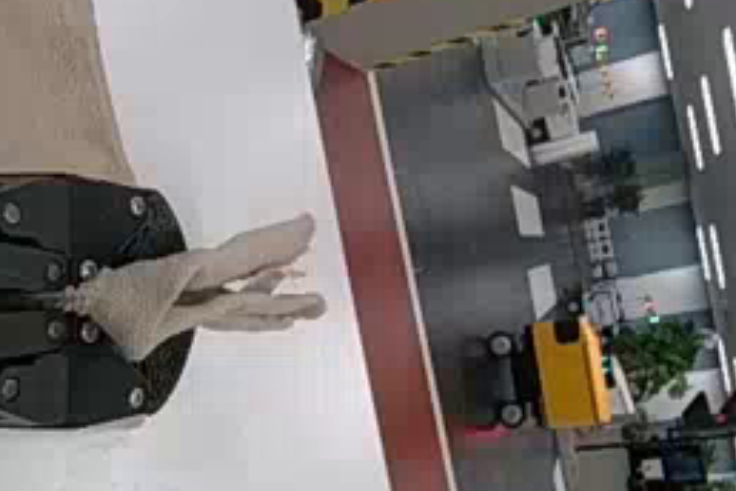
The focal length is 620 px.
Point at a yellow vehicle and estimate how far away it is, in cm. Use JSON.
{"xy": [563, 389], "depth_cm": 411.3}
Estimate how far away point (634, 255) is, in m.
14.130
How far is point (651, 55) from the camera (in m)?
12.842
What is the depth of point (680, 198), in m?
13.610
